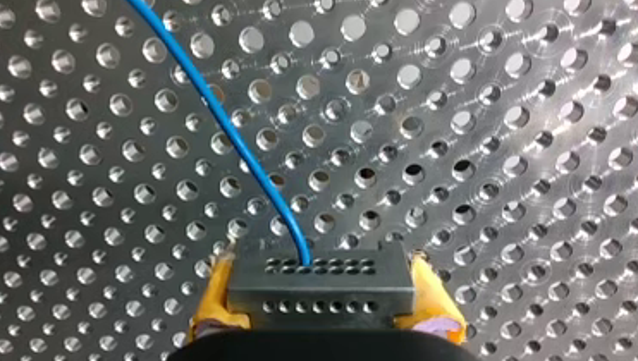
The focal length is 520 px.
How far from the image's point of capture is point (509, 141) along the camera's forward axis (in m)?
0.211

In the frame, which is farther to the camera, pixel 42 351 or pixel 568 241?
pixel 42 351

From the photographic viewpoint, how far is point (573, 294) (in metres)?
0.232

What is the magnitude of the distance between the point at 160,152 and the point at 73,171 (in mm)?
43

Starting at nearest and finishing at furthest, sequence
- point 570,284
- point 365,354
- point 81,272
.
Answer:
point 365,354, point 570,284, point 81,272

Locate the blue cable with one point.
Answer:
(219, 114)

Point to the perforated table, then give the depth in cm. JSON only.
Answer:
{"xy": [504, 140], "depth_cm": 21.1}

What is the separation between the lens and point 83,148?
0.229m

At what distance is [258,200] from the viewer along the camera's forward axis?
230 mm

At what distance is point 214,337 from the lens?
0.088 meters

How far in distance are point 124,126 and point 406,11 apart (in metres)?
0.125

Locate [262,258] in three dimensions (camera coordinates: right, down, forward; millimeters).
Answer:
(-15, 21, 136)

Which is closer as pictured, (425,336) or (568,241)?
(425,336)

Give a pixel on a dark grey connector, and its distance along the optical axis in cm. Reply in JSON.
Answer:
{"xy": [320, 275], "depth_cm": 12.7}

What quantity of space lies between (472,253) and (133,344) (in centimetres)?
17.6

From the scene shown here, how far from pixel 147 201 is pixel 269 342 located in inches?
6.53

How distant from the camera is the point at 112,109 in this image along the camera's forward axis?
0.725 ft

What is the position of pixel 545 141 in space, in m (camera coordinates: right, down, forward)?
(0.091, -0.015, 0.211)

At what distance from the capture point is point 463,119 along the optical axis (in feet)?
0.690

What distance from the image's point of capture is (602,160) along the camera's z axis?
0.690ft
